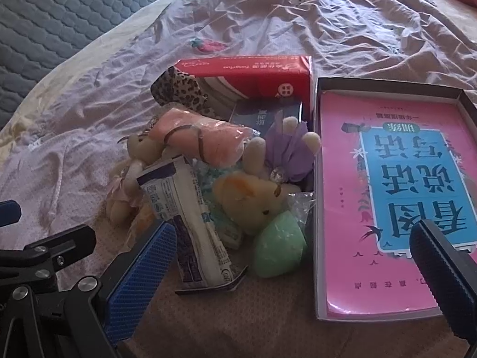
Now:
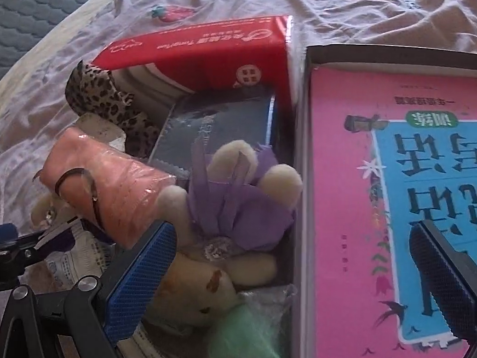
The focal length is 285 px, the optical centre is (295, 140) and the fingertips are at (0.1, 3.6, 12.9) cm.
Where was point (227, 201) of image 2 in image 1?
[289, 145]
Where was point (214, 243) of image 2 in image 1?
[276, 171]
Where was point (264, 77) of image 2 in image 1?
[295, 92]
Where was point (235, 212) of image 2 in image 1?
[291, 152]
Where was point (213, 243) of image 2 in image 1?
[275, 171]
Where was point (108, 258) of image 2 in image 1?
[200, 181]
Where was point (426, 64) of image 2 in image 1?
[400, 93]
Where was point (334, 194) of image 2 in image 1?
[335, 166]
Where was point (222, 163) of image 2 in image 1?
[288, 125]
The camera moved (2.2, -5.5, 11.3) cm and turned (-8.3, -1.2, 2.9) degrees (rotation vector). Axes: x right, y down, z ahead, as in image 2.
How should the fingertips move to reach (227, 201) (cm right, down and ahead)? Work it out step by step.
Same point in image 1: (289, 145)
Lens distortion: small
With the camera's turn undone = (289, 145) rotated by (8.3, 1.2, -2.9) degrees = (294, 104)
Disparity in y = 104 − 201 = -97 px
Pixels from centre = 104 − 140 = -36 px
Depth = (focal length × move down − pixels from centre × move ahead) ÷ disparity = (285 × (-5.5) − (-36) × 11.3) ÷ (-97) = (-1567.5 − (-406.8)) ÷ (-97) = -1160.7 ÷ (-97) = 12.0 cm
Right of the camera ≈ -3.0 cm
Down from the camera ≈ 2.7 cm
Offset = (right, down, depth) − fingertips = (-3.0, 2.7, 12.0) − (0.1, 3.6, 12.9) = (-3.1, -0.9, -0.9) cm
Would the fingertips close on that exact spot? maybe
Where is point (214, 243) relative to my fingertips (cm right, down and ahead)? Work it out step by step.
Same point in image 1: (276, 171)
Lens distortion: too large to triangulate
Depth ≈ 11.5 cm
Right of the camera ≈ -3.5 cm
Down from the camera ≈ 4.5 cm
Offset = (right, down, depth) − fingertips = (-3.5, 4.5, 11.5) − (0.1, 3.6, 12.9) = (-3.6, 0.9, -1.4) cm
Would the fingertips close on that exact spot? maybe
